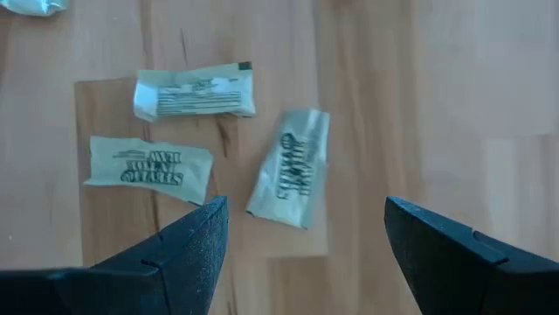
Which way to the pale green sachet at 210,90 from the tool tip, left or right?
=> Pretty sure it's left.
Determine, in the wrist camera frame, whether the TCP must shift up or down to point straight at the pale green sachet at 210,90.
=> Up from the camera's view.
I need to line up with the thin packet at 288,193. How far sideways?
=> Estimate: 0.8 centimetres left.
Need depth of the pale green sachet at 210,90 from the camera.
=> Maybe 14.6 centimetres.
